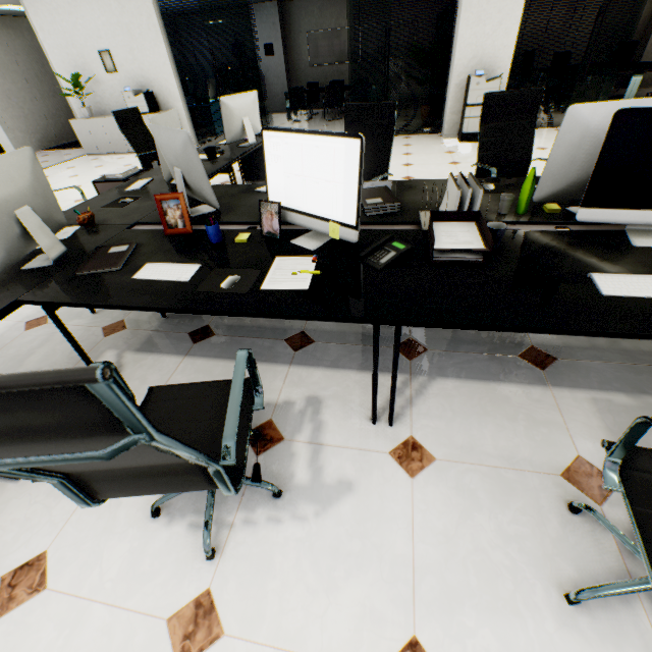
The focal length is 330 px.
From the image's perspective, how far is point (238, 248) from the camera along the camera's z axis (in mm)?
1763

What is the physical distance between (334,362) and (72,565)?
1517mm

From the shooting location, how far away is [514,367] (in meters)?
1.94

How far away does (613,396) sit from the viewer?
1.73 metres

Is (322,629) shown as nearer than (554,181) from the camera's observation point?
Yes

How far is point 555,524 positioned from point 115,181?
4573 millimetres

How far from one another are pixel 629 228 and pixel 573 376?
810 millimetres

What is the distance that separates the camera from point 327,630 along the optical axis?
1.11 meters

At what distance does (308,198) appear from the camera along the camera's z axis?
5.30 ft

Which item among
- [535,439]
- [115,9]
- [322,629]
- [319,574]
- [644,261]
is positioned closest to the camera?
[322,629]

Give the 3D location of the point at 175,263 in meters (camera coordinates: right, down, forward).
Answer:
(-0.77, -0.32, 1.68)

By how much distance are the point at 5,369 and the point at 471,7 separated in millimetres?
8146

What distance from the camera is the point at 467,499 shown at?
55.0 inches

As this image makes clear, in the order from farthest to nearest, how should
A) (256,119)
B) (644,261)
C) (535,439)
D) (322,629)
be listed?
(256,119) → (535,439) → (644,261) → (322,629)

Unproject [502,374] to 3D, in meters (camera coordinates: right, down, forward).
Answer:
(1.03, 0.28, 1.91)

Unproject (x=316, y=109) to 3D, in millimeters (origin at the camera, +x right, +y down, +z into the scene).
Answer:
(-367, -8213, 12367)

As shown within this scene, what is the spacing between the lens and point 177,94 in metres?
7.61

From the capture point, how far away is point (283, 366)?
2.09 meters

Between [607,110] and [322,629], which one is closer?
[322,629]

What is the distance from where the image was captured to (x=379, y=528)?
4.40 feet

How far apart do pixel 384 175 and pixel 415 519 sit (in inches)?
96.4

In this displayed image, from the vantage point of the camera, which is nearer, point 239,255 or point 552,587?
point 552,587

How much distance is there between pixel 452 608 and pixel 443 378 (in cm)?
106
